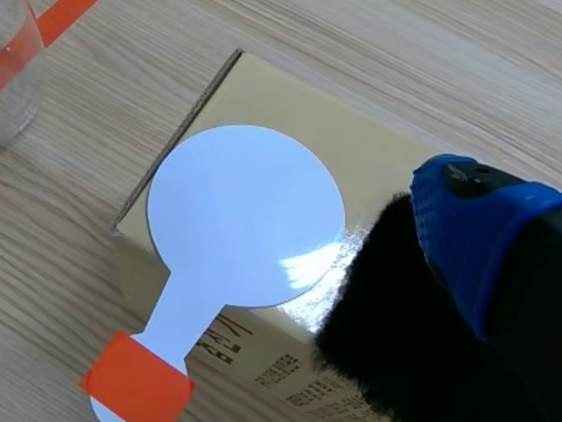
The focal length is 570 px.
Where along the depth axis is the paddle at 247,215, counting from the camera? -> About 20.4 cm from the camera.
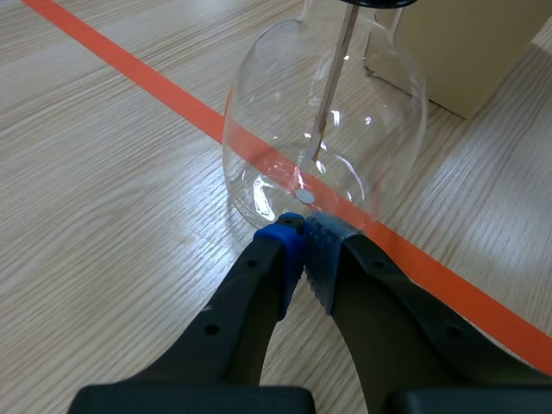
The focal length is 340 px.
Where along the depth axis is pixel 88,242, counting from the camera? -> About 17.5 cm from the camera.
